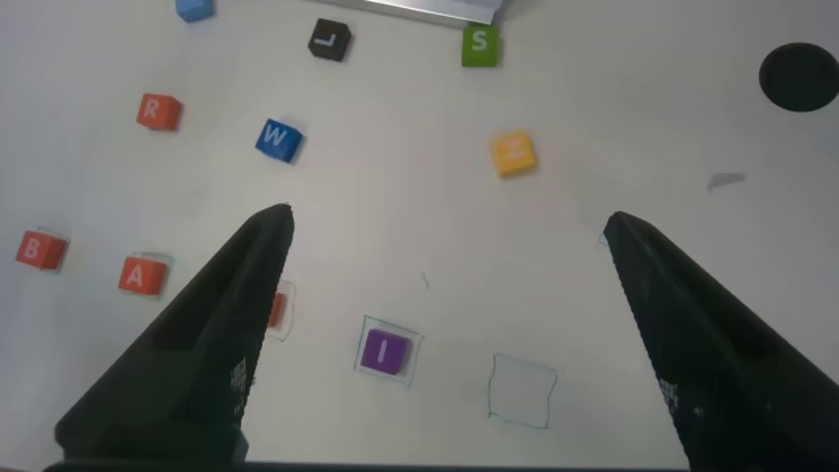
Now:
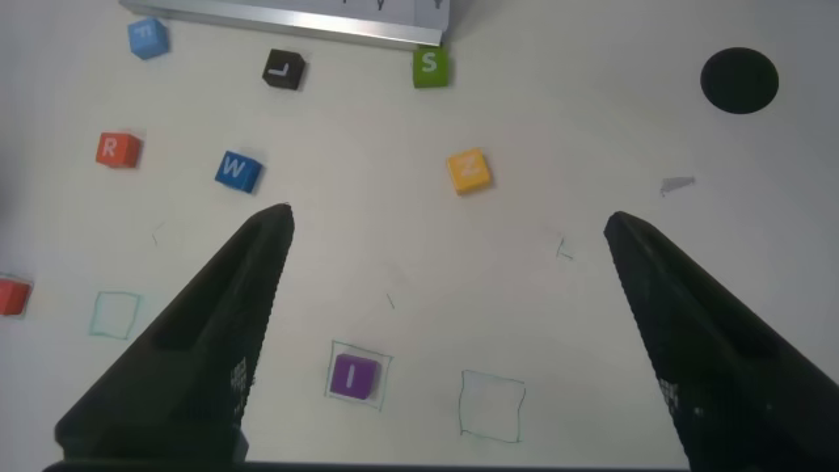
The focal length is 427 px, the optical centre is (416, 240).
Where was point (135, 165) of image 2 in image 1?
[175, 128]
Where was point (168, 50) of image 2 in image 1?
[213, 14]
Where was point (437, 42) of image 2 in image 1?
[488, 20]
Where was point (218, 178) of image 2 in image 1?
[258, 146]
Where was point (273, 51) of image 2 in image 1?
[320, 21]
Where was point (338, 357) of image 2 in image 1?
[370, 331]
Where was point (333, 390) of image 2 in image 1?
[364, 363]
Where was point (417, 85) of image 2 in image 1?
[465, 64]
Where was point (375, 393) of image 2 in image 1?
[405, 370]
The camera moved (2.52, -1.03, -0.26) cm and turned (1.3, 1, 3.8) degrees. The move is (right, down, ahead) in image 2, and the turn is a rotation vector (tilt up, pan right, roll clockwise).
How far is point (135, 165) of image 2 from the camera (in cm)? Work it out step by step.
In image 1: (175, 128)
Lens distortion: small
Without the rotation = (175, 128) rotated by (-1.3, -1, -3.8) degrees = (160, 154)
Parallax in x = 160 - 135 = 25 px
Pixels from centre = 160 - 416 = -256 px
Depth = (focal length · move right - pixels from centre · move ahead) / parallax = (427 · 2.52 - (-256) · (-0.26)) / 25 = (1076.04 - 66.56) / 25 = 1009.48 / 25 = 40.4 cm
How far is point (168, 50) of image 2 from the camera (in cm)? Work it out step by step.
In image 1: (213, 14)
Lens distortion: small
Without the rotation = (213, 14) rotated by (-1.3, -1, -3.8) degrees = (192, 38)
Parallax in x = 192 - 168 = 24 px
Pixels from centre = 192 - 416 = -224 px
Depth = (focal length · move right - pixels from centre · move ahead) / parallax = (427 · 2.52 - (-224) · (-0.26)) / 24 = (1076.04 - 58.24) / 24 = 1017.8 / 24 = 42.4 cm
